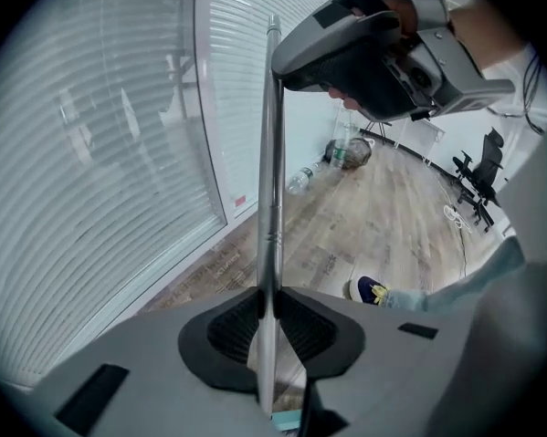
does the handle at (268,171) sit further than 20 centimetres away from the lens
No
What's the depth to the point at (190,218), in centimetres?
It's 36 centimetres away.
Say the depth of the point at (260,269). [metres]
Close to 0.10 metres.
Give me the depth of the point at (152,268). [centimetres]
The depth is 30 centimetres.
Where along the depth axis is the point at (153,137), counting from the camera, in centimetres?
It's roughly 19 centimetres from the lens.
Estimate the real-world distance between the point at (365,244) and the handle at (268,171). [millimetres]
Roughly 553 millimetres in a straight line.
